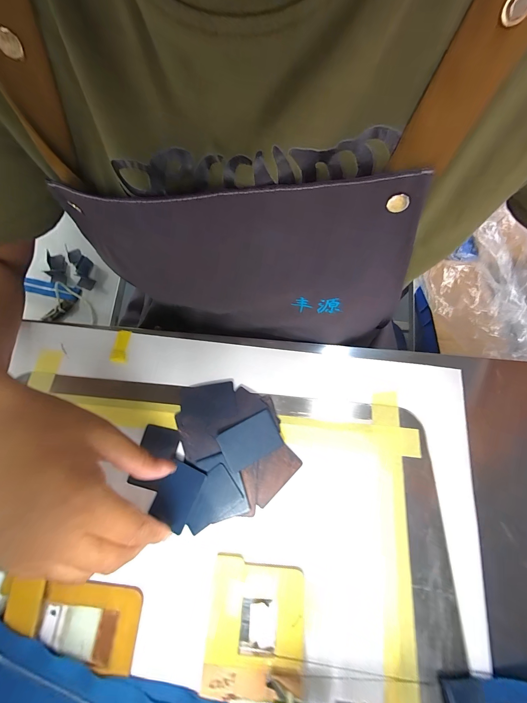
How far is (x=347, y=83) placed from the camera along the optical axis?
0.128 meters

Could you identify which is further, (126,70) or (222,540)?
(222,540)

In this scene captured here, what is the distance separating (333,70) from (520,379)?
364 mm

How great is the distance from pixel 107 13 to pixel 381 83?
0.421ft

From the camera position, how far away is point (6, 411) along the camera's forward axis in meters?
0.150

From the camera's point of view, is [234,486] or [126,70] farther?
[234,486]

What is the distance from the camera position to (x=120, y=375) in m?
0.277

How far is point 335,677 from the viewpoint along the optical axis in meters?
0.199

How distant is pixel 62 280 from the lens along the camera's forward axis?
61.9 cm

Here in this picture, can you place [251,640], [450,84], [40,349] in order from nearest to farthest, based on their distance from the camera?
[450,84] < [251,640] < [40,349]

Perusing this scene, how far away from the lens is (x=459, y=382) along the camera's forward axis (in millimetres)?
263

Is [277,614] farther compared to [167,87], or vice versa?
[277,614]

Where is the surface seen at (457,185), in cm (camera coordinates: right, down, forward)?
(11.8, -10.1, 16.8)

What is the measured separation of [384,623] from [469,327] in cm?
38.5

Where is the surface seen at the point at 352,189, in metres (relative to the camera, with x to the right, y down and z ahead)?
(0.051, -0.094, 0.160)

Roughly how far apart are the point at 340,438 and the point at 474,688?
185mm

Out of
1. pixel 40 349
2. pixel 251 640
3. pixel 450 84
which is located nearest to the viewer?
pixel 450 84

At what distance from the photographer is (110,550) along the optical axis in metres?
0.166

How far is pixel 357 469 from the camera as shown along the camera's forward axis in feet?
0.789

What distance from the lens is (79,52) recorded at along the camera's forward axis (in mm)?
132

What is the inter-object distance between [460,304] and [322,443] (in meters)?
0.343

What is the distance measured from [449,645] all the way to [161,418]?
28.1 centimetres

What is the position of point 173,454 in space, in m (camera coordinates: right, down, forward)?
(-0.081, 0.093, 0.248)
